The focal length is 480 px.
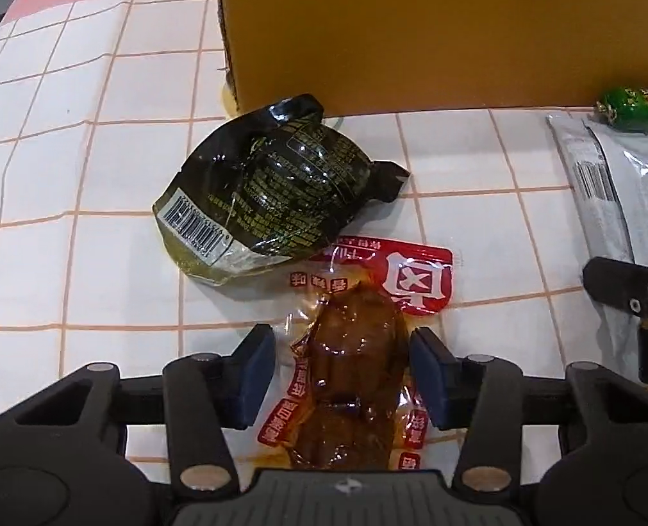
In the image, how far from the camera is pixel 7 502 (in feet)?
0.162

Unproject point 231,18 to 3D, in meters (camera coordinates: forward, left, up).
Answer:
(0.151, 0.034, 0.085)

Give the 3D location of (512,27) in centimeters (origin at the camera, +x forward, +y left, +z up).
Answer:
(16.6, -7.6, 9.5)

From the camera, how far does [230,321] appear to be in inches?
6.80

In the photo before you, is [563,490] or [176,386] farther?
[176,386]

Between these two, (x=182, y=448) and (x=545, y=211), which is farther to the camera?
(x=545, y=211)

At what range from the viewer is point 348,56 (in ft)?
0.579

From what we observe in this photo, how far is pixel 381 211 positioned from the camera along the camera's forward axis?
0.630 feet

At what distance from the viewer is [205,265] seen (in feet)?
0.584

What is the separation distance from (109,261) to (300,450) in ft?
0.349

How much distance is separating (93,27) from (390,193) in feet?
0.672

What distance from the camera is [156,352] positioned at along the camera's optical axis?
0.167 metres

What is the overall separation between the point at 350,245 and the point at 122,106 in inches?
5.19

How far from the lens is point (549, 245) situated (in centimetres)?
18.7

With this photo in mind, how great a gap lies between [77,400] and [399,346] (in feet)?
0.321

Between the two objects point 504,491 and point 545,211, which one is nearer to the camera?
point 504,491

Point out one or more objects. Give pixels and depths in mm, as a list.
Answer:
- dark green foil packet (269,189): 168 mm
- orange box (474,9): 157 mm
- orange grid (58,157): 198 mm

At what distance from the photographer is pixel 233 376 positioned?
0.345 feet
